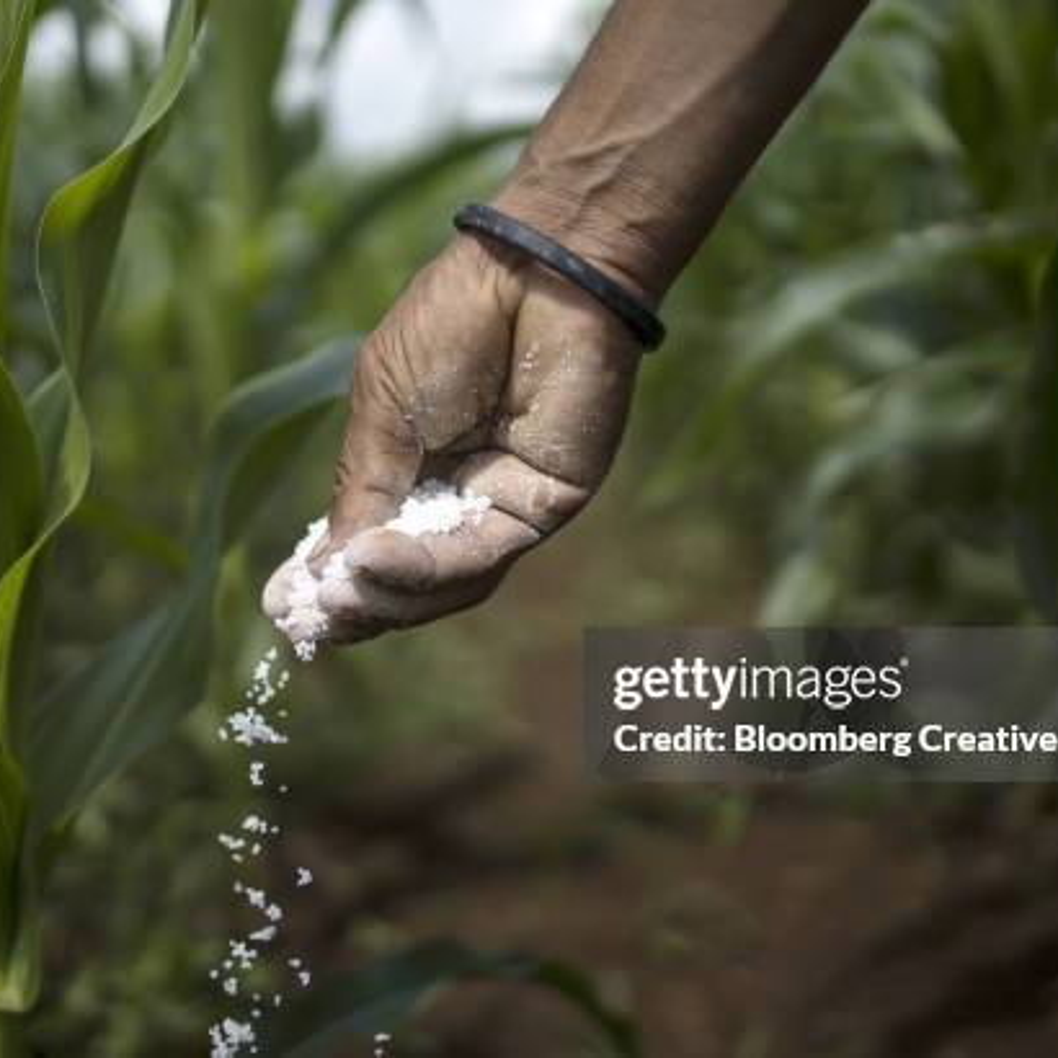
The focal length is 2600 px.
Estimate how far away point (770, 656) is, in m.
0.867
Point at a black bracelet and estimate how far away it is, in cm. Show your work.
Position in the image: (566, 269)
Edge pixels: (463, 207), (664, 334)
Size in pixels = sqrt((664 - 463)^2 + (334 - 207)^2) = 238 px
Physical size ≈ 6.6 cm
Distance = focal length * physical size / size in pixels = 2600 * 6.6 / 238 = 72.1 cm
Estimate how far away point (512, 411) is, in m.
0.743
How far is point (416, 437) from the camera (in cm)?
74.3
